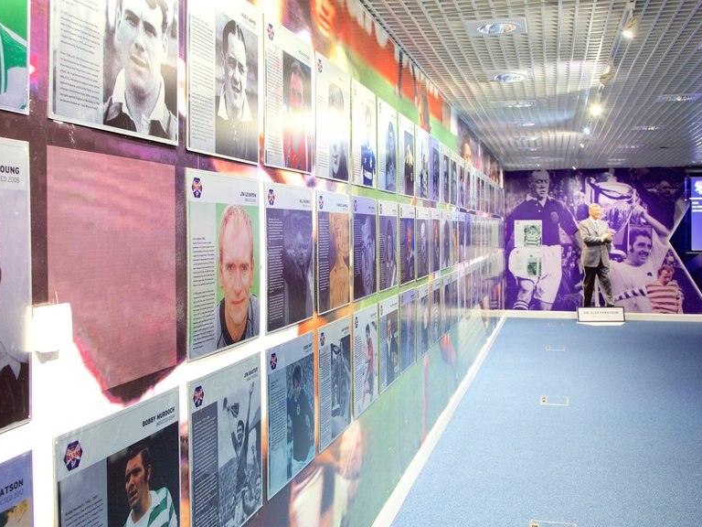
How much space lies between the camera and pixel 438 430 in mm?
4373

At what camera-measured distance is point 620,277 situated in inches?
410

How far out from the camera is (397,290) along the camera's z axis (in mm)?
3231

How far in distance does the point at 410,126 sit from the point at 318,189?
1.55 m

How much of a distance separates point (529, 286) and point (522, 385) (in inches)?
202

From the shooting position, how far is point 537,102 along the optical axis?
492 cm

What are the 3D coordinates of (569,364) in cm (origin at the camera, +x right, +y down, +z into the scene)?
(228, 105, 674)

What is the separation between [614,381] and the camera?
5942 millimetres

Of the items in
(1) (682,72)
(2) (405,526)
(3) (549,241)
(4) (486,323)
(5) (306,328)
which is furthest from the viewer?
(3) (549,241)

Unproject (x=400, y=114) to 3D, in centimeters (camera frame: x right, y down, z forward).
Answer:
(26, -77, 334)

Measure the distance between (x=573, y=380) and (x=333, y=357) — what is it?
171 inches

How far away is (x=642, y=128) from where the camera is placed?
6.18 m

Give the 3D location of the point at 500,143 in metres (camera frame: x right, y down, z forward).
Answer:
(1.65, -1.33, 7.15)

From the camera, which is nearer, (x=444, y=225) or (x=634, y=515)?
(x=634, y=515)

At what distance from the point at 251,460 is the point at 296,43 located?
1224mm

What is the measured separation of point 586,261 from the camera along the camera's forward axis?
9715mm

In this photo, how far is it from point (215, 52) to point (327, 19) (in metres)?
0.95

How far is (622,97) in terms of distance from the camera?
4743mm

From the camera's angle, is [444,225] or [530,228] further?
[530,228]

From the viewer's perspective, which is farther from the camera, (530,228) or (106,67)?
(530,228)

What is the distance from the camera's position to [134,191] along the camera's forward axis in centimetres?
117

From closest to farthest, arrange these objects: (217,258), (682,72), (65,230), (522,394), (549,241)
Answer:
(65,230)
(217,258)
(682,72)
(522,394)
(549,241)

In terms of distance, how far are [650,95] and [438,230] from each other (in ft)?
6.30
